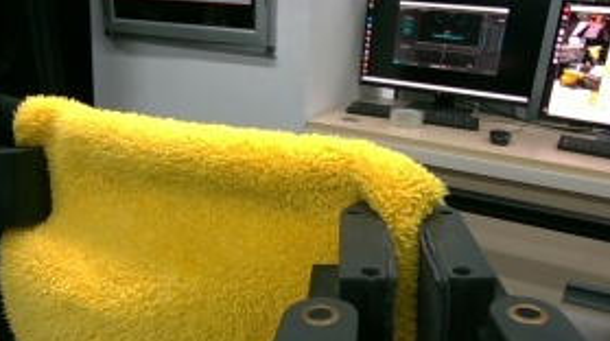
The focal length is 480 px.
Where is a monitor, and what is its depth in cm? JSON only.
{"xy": [451, 33], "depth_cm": 159.6}
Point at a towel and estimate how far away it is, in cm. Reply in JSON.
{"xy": [151, 280], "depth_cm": 12.8}
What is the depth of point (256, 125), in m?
1.478
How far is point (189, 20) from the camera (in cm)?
144.5
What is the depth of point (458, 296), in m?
0.073
